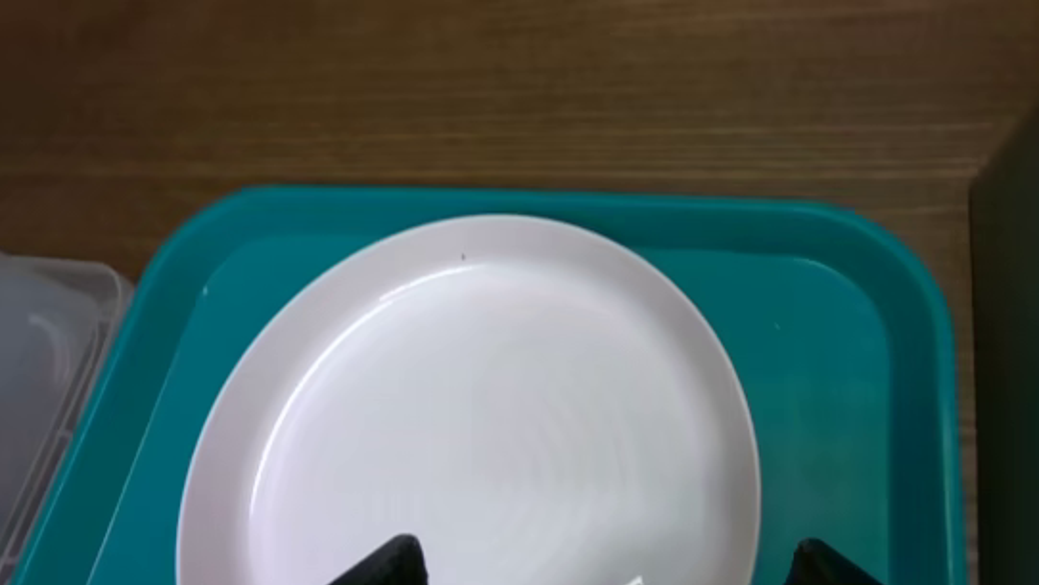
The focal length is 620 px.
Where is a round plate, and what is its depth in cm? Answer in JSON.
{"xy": [480, 401], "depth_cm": 21.9}
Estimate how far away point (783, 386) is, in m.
0.21
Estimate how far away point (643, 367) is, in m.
0.21
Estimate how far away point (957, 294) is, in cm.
21.5
